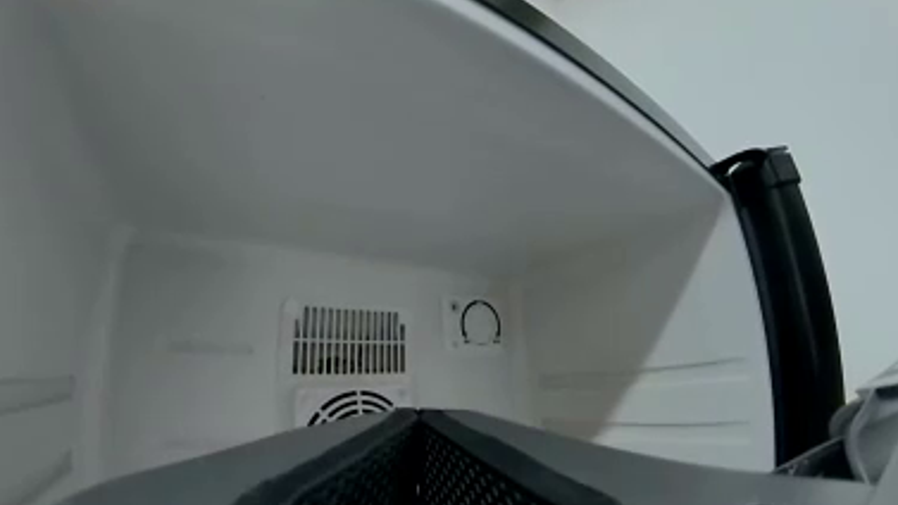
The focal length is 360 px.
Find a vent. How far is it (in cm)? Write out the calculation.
Location: (348, 337)
Edges: (348, 308), (348, 375)
Size in pixels = 375 - 308 = 67 px
Real size ~ 4.8 cm
Distance = focal length * real size / size in pixels = 360 * 4.8 / 67 = 25.8 cm
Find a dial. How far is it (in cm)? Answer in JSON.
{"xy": [479, 322], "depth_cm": 31.4}
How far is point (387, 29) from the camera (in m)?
0.09
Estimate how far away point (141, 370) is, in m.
0.18
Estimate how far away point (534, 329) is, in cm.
31.7
